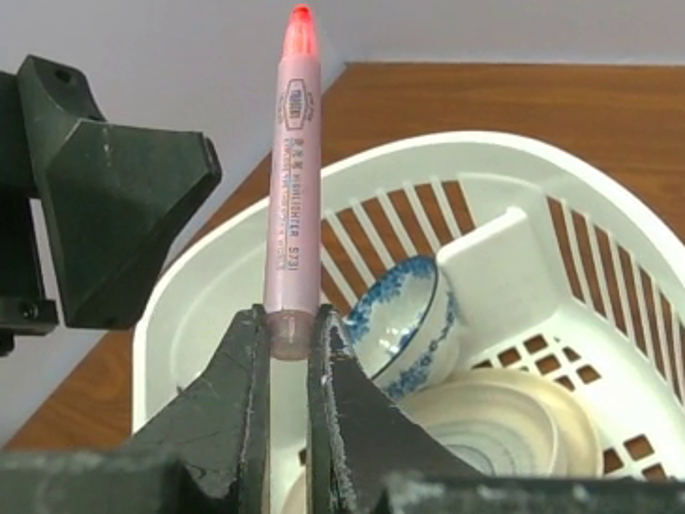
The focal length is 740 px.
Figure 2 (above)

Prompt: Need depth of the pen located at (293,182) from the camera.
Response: Around 6.1 inches.

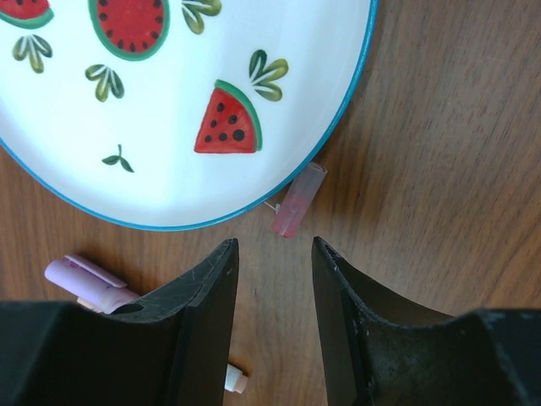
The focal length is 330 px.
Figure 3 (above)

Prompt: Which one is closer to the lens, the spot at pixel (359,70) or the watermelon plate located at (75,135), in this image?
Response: The spot at pixel (359,70).

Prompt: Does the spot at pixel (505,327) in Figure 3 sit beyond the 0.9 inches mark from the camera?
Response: Yes.

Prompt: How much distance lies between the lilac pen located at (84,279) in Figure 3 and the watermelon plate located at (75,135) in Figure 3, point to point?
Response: Around 3.3 inches.

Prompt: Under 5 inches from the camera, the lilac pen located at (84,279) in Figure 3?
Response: No.

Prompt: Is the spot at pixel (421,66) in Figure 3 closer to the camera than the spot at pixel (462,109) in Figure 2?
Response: Yes.

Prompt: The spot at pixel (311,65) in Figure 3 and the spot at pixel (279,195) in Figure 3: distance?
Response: Around 2.5 inches.

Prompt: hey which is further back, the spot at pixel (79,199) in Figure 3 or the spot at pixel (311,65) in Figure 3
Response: The spot at pixel (79,199) in Figure 3.

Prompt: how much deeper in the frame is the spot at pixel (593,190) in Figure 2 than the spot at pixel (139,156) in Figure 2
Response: Around 9.8 inches.

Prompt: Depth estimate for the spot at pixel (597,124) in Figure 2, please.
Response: Around 28.0 inches.

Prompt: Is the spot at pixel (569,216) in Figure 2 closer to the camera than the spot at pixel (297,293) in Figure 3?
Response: No.

